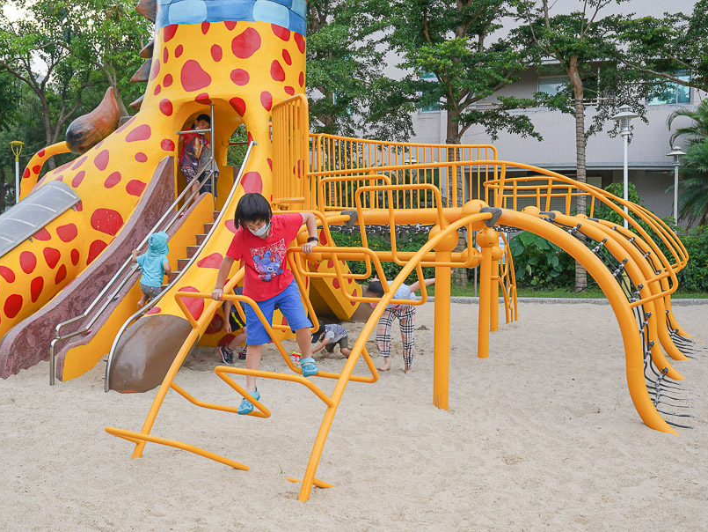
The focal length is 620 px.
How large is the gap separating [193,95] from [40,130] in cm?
2699

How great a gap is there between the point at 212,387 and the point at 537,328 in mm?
5590

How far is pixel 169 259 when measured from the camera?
7.13 m

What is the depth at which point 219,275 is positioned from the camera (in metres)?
4.12

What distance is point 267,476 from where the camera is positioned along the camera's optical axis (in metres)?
3.71

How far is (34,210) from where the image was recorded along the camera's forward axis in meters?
7.11

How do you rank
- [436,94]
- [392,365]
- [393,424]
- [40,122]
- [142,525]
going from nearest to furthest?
[142,525], [393,424], [392,365], [436,94], [40,122]

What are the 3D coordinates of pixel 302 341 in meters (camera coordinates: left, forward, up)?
(0.36, 4.24, -0.52)

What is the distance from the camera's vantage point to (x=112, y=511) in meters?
3.19

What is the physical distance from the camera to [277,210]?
6.02 m

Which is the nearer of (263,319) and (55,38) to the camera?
(263,319)

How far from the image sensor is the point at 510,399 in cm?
567

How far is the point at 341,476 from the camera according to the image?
372cm

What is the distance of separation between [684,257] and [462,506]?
5.49 meters

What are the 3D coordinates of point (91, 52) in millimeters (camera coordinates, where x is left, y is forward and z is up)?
(8905, 20410, 7223)

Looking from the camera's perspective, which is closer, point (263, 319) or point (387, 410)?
point (263, 319)

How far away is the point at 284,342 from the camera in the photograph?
8.49 m

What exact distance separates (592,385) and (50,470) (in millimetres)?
4905

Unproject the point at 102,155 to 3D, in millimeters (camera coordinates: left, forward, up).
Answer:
(3205, 7686, 1406)

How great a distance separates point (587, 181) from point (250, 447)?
22.1 meters

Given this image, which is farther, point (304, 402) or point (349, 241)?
point (349, 241)

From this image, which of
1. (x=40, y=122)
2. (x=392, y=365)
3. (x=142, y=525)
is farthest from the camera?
(x=40, y=122)

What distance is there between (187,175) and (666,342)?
21.4 ft
